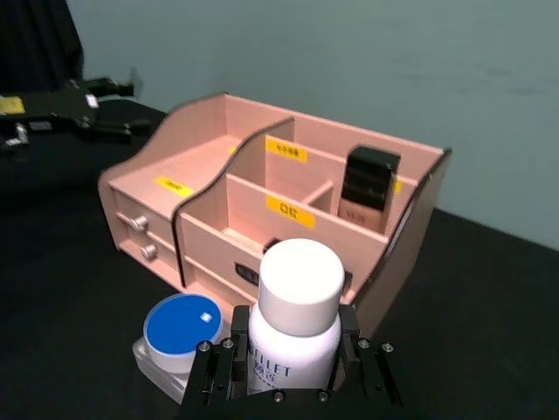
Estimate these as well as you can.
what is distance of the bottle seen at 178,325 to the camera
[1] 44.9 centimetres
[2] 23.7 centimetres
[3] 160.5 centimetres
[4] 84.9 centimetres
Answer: 2
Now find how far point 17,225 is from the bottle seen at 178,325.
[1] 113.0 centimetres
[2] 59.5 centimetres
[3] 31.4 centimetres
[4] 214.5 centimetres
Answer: 3
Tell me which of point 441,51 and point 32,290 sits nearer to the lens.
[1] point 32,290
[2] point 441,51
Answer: 1
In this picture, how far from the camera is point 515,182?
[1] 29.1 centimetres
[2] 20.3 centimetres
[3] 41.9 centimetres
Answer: 3
